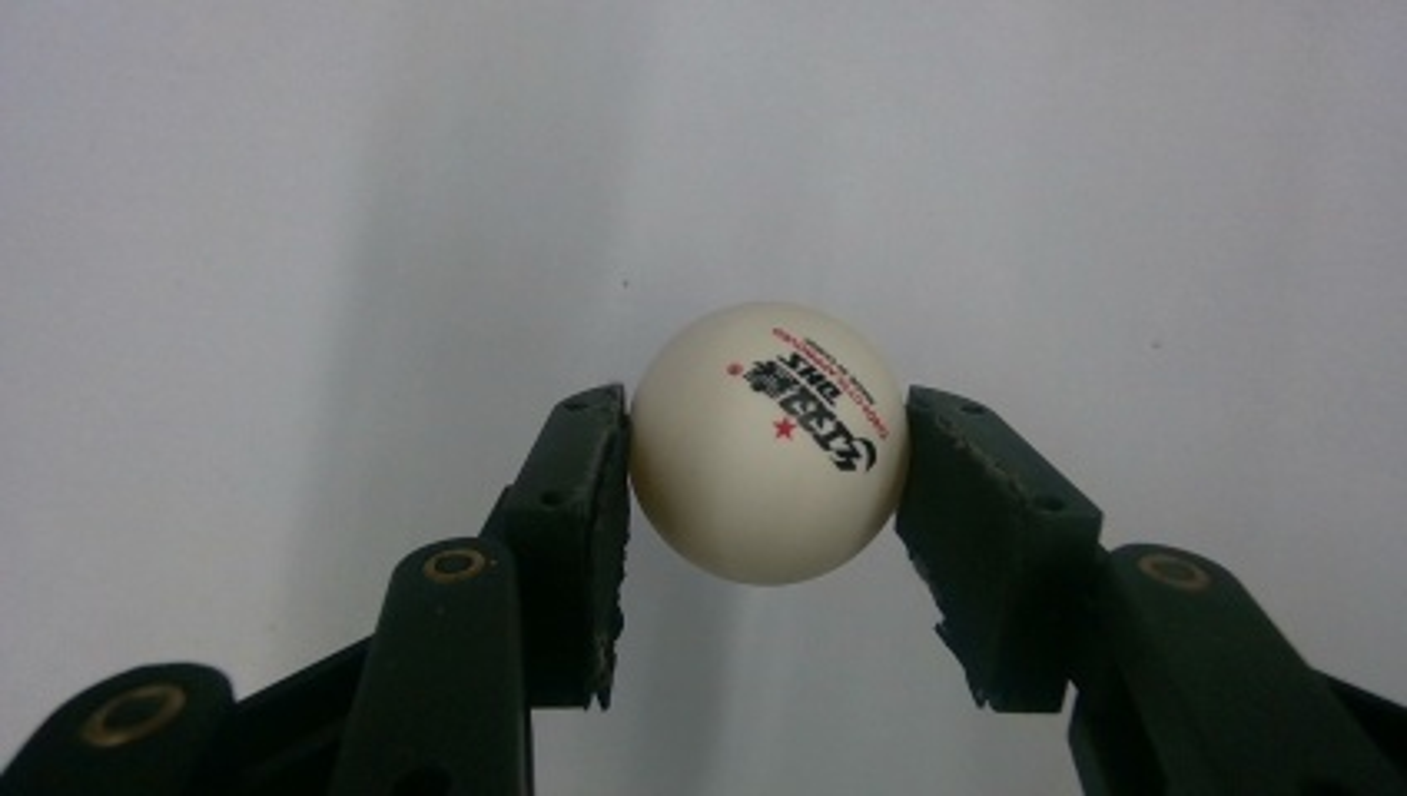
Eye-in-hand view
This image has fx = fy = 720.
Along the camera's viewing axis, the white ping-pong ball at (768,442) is 7.9 centimetres out.
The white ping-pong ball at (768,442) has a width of 3.3 centimetres.
